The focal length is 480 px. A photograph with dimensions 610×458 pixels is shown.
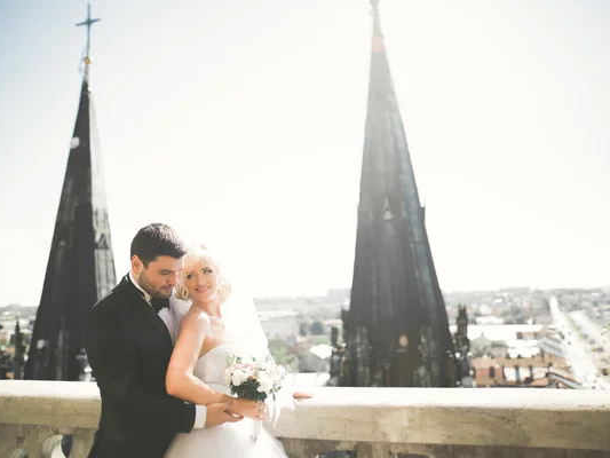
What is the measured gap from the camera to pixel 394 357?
21205 millimetres

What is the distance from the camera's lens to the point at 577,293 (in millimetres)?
20820

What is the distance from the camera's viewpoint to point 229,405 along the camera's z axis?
2091 mm

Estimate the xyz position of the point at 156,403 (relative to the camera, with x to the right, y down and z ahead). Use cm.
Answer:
(-61, 71, 195)

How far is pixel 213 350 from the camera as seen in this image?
2212 mm

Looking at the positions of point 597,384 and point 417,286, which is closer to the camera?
point 597,384

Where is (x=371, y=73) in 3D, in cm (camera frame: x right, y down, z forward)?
(349, -817, 2534)

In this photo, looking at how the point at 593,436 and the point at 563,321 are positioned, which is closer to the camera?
the point at 593,436

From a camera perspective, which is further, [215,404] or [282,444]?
[282,444]

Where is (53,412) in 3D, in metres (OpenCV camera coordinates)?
(-1.50, 1.09, 2.82)

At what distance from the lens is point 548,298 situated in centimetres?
2335

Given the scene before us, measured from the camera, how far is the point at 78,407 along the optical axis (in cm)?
278

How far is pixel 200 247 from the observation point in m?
2.42

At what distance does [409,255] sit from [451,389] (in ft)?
66.9

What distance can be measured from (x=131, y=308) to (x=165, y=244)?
31 cm

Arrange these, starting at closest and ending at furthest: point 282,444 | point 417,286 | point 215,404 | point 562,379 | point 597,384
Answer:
1. point 215,404
2. point 282,444
3. point 597,384
4. point 562,379
5. point 417,286

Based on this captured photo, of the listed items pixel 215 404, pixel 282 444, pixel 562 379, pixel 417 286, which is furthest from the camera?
pixel 417 286

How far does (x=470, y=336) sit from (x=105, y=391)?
24.3 metres

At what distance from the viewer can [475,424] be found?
7.72ft

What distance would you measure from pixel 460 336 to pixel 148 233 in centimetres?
2234

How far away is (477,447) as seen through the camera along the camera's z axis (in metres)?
2.37

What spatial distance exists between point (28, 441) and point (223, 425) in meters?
1.58

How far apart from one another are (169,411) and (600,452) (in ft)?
6.37
